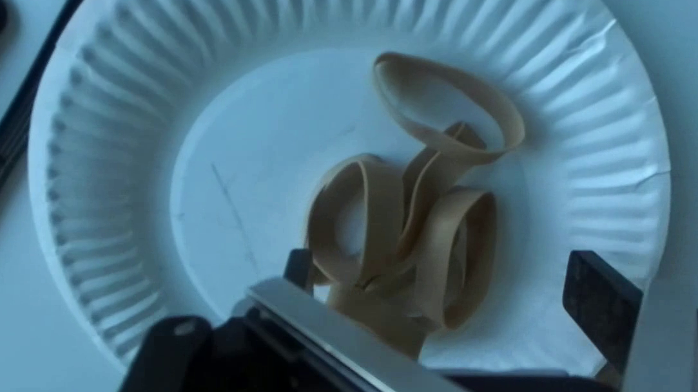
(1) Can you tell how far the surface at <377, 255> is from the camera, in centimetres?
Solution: The surface at <377, 255> sits about 16.8 cm away.
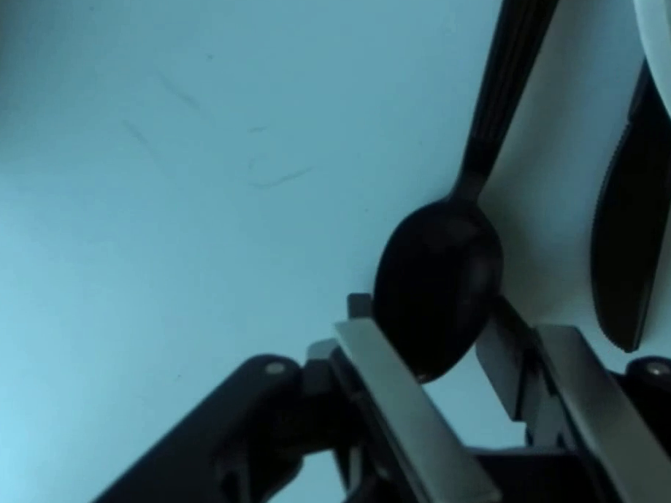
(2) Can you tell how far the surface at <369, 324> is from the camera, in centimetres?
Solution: The surface at <369, 324> sits about 13.5 cm away.
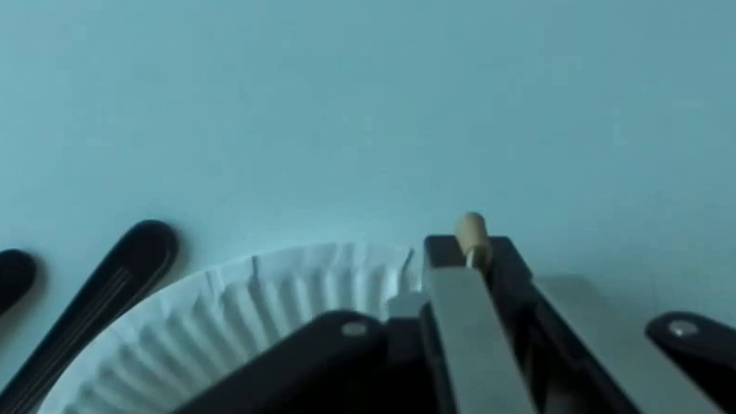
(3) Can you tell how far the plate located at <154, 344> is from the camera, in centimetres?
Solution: The plate located at <154, 344> sits about 21.0 cm away.
